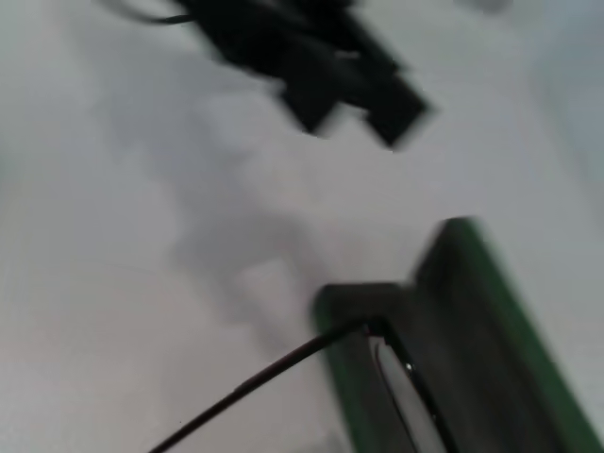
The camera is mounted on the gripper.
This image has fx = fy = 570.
What's the depth of the spot at pixel (x=461, y=149) in this frame?
a: 24 centimetres b: 7 centimetres c: 13 centimetres d: 46 centimetres
d
How far would I have to move to get from the spot at pixel (x=590, y=295) to the spot at pixel (x=461, y=149) in a straight line?
a: 23 centimetres b: 15 centimetres
b
quick check: the spot at pixel (x=236, y=327) or the spot at pixel (x=545, y=133) closer to cam?
a: the spot at pixel (x=545, y=133) b: the spot at pixel (x=236, y=327)
b
What is the distance between the spot at pixel (x=236, y=327) and the spot at pixel (x=470, y=81), measured point to point?
a: 36 centimetres b: 19 centimetres c: 71 centimetres d: 138 centimetres
a
Is the spot at pixel (x=470, y=81) farther from the camera than the spot at pixel (x=78, y=208), or is it the other way around?
a: the spot at pixel (x=470, y=81) b: the spot at pixel (x=78, y=208)
a
I want to know how far the spot at pixel (x=89, y=251) is from the camera.
a: 50 centimetres b: 28 centimetres c: 163 centimetres d: 90 centimetres
b
